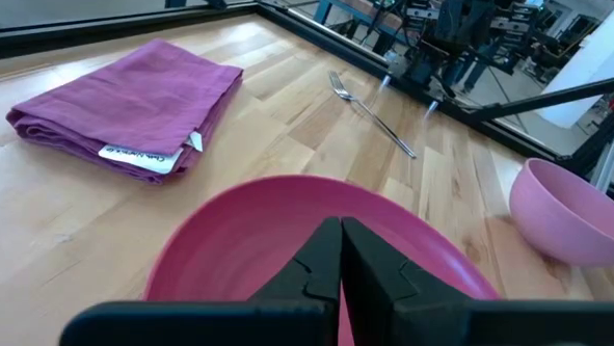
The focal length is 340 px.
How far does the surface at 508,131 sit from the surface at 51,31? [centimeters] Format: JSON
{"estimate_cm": 78.3}

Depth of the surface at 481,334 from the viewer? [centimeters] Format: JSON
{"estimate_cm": 3.6}

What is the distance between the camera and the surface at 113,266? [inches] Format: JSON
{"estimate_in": 8.1}

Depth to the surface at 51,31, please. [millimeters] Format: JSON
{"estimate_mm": 344}

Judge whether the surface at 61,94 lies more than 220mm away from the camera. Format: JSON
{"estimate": true}

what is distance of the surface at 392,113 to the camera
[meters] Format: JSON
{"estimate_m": 0.575}

